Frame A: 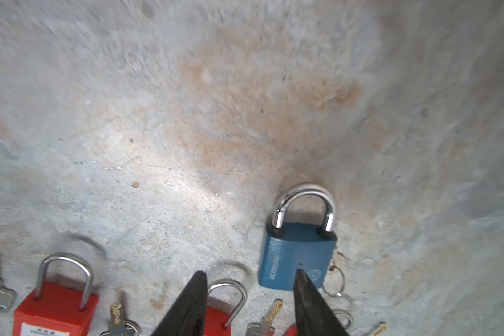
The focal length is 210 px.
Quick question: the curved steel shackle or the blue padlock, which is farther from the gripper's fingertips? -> curved steel shackle
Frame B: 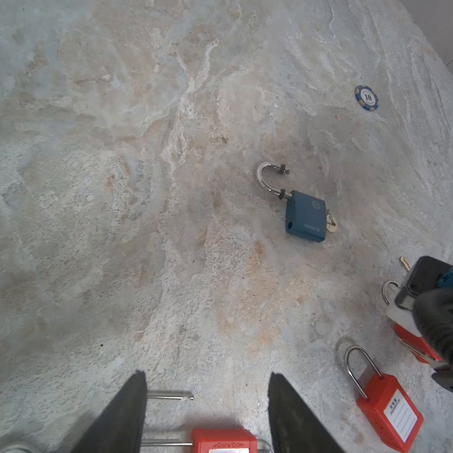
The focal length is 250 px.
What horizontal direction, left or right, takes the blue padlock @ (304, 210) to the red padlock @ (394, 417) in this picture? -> right
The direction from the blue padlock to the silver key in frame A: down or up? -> down
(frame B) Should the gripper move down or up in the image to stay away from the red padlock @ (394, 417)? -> up
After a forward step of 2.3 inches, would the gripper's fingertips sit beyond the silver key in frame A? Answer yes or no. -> yes
